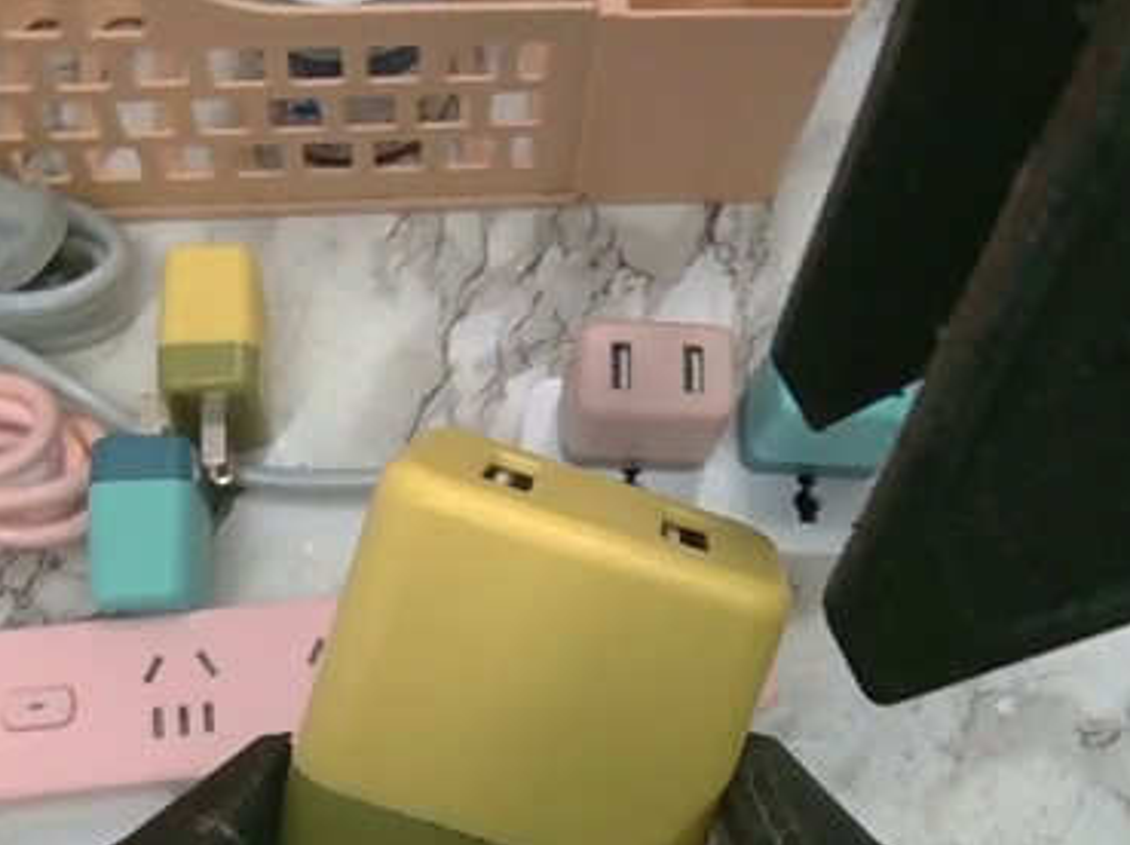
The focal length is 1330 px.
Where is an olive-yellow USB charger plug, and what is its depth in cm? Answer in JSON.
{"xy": [552, 644], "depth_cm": 11.9}
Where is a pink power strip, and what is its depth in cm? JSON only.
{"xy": [102, 705], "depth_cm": 33.9}
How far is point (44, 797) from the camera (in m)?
0.336
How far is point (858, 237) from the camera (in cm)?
17.3
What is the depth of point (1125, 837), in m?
0.384
